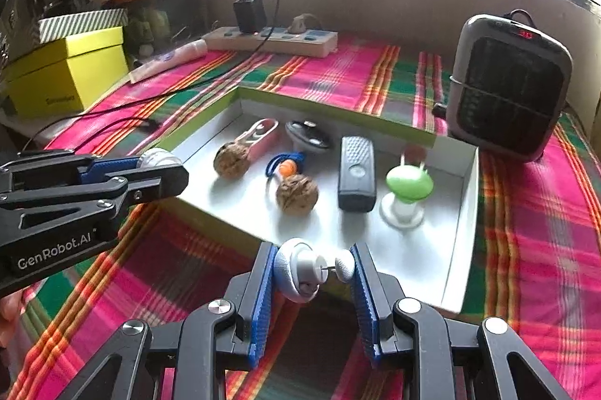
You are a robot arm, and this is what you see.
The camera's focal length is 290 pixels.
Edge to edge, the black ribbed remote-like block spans 3 centimetres.
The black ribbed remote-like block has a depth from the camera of 22 centimetres.
